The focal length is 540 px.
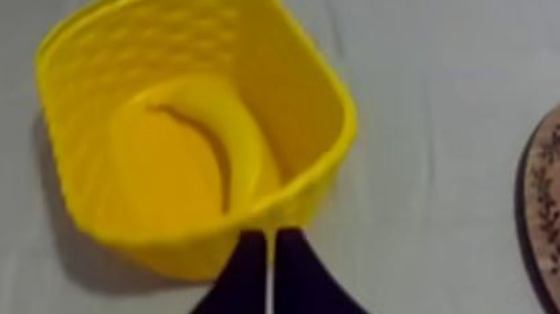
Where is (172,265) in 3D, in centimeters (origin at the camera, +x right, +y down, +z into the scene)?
(-7.0, 7.1, 33.8)

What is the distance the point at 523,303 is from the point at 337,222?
0.165m

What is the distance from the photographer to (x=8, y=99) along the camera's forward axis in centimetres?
51.7

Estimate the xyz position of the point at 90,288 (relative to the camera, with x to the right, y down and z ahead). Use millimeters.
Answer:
(-151, 105, 396)

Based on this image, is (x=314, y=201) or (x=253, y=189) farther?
(x=253, y=189)

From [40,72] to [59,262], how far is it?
157 millimetres

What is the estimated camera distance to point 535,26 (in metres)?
0.550

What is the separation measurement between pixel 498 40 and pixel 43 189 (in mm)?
488

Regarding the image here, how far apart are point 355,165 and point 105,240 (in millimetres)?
232

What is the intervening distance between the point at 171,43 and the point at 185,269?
0.211 meters

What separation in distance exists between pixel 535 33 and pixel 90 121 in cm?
48.0

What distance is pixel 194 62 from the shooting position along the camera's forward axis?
1.575 ft

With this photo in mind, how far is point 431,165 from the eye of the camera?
0.452 m

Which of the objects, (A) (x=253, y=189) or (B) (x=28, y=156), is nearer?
(A) (x=253, y=189)

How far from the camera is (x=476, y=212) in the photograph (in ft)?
1.387

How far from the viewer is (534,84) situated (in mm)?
502

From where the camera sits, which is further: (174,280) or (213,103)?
(213,103)

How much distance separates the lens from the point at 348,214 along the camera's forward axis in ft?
1.412

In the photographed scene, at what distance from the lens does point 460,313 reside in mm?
374

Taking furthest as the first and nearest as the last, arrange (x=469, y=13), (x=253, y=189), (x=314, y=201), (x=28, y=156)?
(x=469, y=13)
(x=28, y=156)
(x=253, y=189)
(x=314, y=201)

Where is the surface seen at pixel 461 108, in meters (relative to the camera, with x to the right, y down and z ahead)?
(0.173, -0.046, 0.487)

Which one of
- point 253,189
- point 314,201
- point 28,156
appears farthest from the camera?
point 28,156

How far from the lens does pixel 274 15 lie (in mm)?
396
